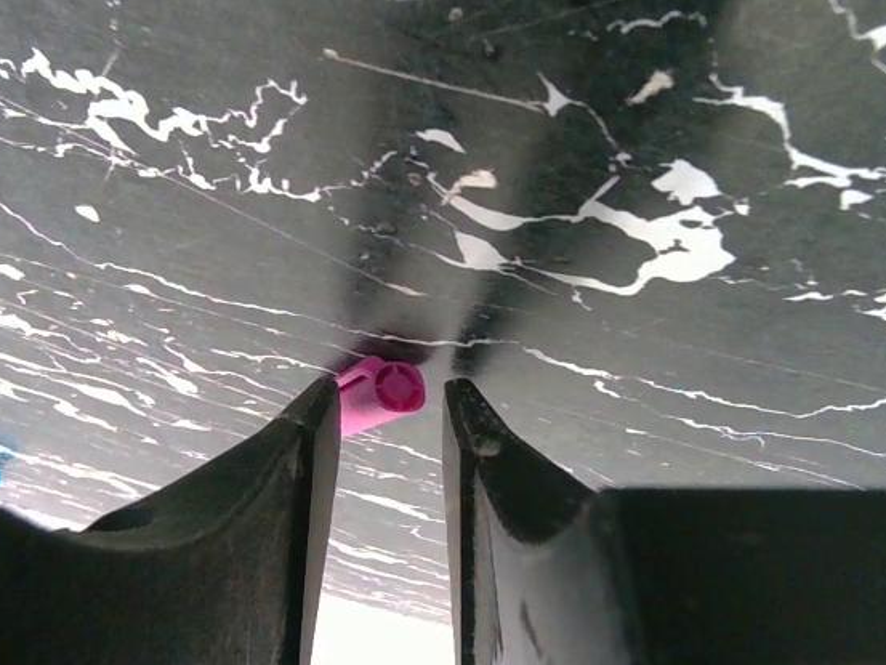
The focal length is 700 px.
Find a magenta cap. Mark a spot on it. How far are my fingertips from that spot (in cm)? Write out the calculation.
Where the fingertips would meet: at (387, 395), depth ≈ 14.9 cm
Magenta cap: at (382, 394), depth ≈ 14.5 cm
Forward = object depth − fingertip depth = 14.5 − 14.9 = -0.4 cm
Right of the fingertips ≈ -0.1 cm
Down from the fingertips ≈ -0.1 cm
Total distance = √(forward² + right² + down²) = √((-0.4)² + (-0.1)² + (-0.1)²) = 0.4 cm
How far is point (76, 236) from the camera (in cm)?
13.7
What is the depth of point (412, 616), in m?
0.579
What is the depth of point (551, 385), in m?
0.141
